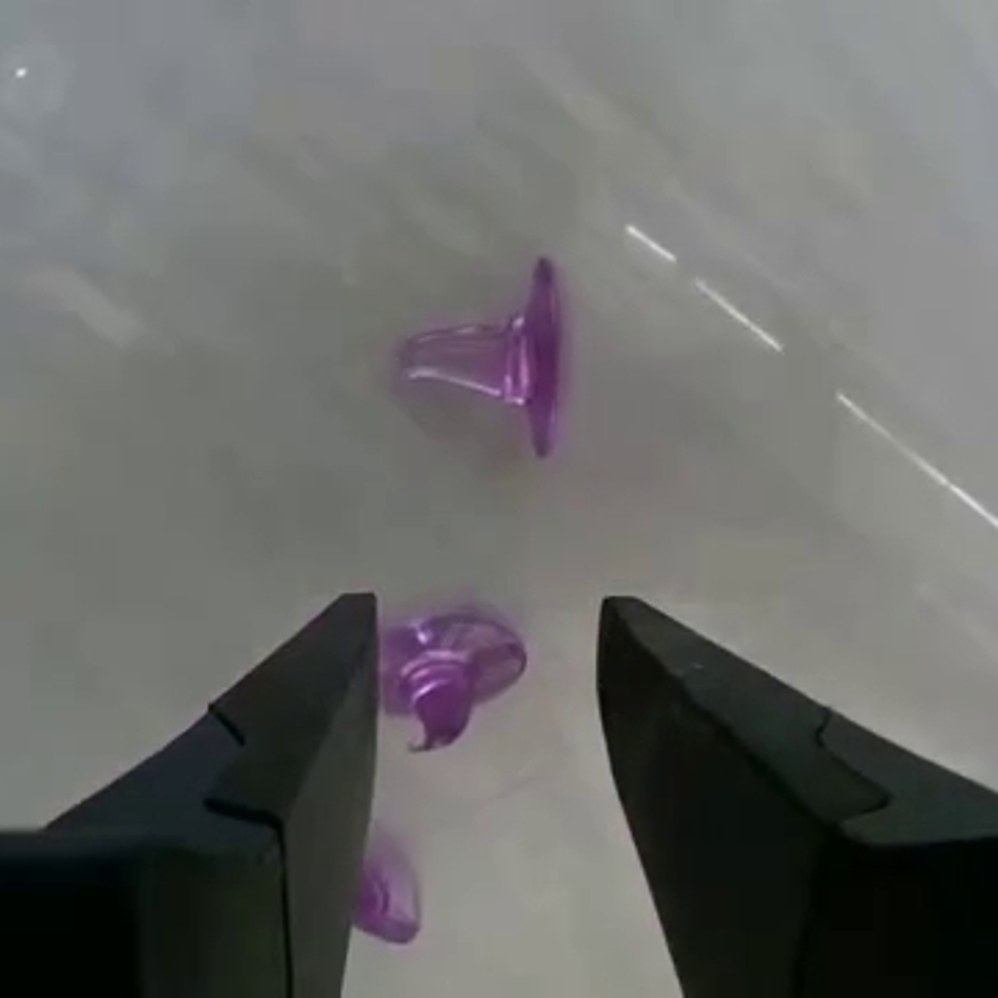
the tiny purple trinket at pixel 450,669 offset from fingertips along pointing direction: 0.018 m.
